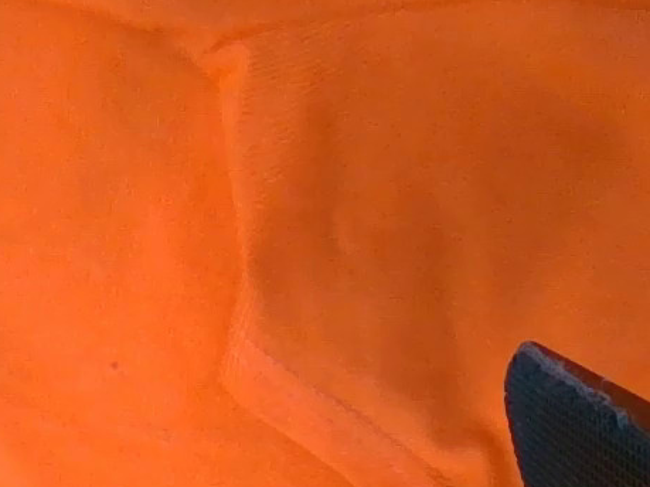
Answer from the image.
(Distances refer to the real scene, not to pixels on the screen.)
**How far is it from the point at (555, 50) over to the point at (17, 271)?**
6.7in

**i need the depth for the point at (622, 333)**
9.6in

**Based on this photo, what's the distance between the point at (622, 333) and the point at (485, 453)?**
2.0in

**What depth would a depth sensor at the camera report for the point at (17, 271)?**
10.9in

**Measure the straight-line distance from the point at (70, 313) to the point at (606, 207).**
6.2in

